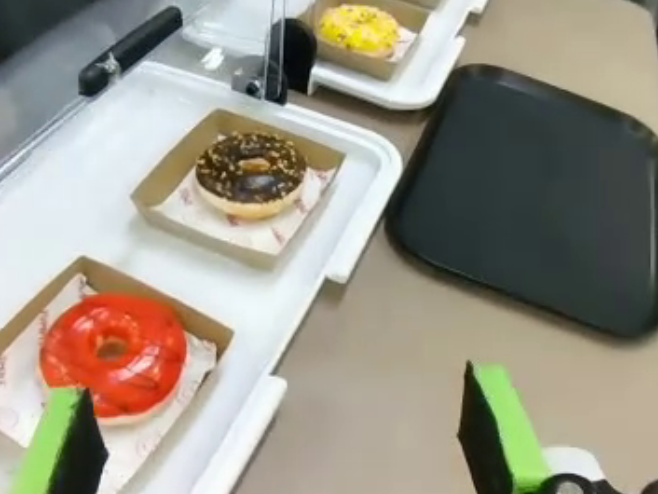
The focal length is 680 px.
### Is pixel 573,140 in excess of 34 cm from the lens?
yes

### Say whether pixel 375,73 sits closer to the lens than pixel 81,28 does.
no

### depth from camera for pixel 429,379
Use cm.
47.6 cm

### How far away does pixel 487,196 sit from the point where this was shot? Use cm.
62.3 cm

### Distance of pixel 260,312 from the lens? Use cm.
48.3 cm

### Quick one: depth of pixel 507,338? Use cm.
51.1 cm

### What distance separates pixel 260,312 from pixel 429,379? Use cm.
13.1 cm

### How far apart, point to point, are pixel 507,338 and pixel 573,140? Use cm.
30.1 cm

